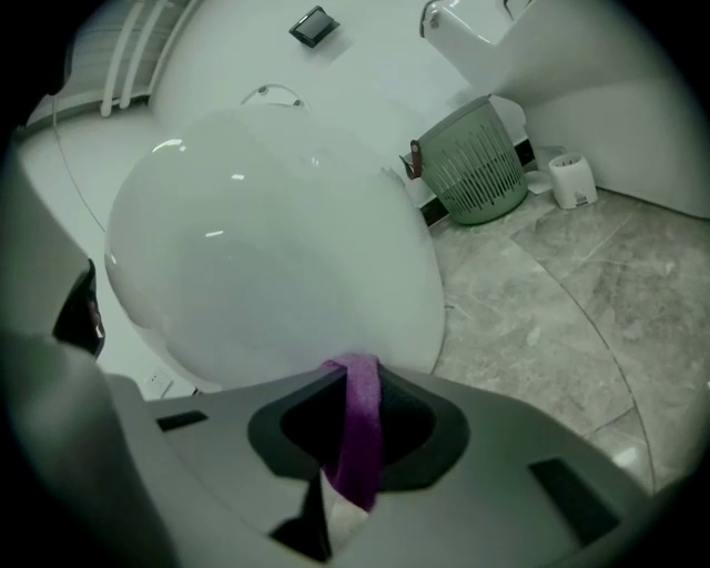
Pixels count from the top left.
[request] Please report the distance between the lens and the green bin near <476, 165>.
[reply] Estimated at 31.6 centimeters.
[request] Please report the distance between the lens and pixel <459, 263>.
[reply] Estimated at 39.0 centimeters.
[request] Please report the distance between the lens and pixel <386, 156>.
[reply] Estimated at 59.4 centimeters.
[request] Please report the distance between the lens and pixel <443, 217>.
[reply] Estimated at 66.6 centimeters.
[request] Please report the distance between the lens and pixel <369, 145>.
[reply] Estimated at 58.1 centimeters.
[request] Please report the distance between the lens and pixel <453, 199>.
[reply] Estimated at 42.5 centimeters.
